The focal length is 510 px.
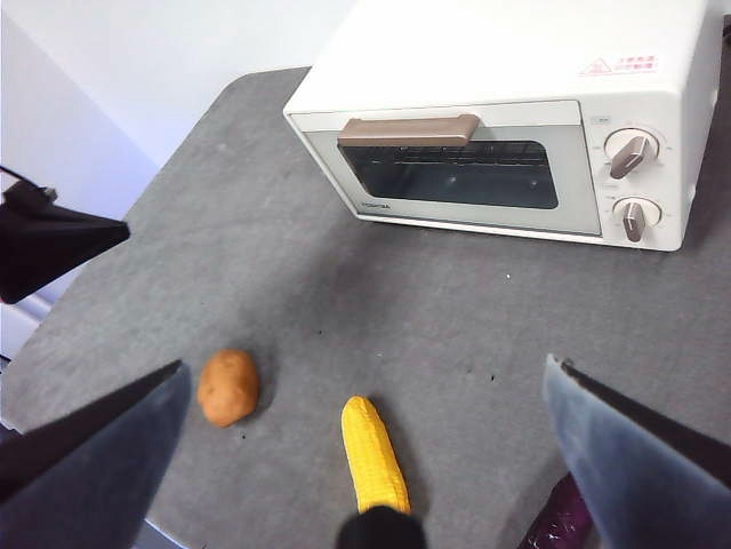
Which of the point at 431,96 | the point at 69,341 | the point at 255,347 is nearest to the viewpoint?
the point at 431,96

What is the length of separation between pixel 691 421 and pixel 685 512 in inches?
14.85

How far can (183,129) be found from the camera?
54.84 inches

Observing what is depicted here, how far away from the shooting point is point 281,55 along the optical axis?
1.02 meters

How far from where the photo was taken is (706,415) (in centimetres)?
39.7

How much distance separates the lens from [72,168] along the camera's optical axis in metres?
1.46

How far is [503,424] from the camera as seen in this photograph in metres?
0.46

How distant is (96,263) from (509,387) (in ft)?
2.47

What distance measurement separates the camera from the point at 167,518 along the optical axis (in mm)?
547

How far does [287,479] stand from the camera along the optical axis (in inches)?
20.24

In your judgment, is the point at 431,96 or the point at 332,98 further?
the point at 332,98

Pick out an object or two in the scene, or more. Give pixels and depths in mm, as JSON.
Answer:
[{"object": "eggplant", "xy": [557, 522], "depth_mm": 373}]

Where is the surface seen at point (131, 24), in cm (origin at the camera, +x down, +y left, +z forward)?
(-53.7, 52.6, 112.0)

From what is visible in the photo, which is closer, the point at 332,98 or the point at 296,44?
the point at 332,98

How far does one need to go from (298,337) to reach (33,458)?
1.765 ft

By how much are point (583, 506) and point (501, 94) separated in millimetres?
310

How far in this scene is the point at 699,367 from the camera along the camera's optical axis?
418mm

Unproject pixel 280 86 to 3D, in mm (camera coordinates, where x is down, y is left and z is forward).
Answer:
(-362, 183, 1004)
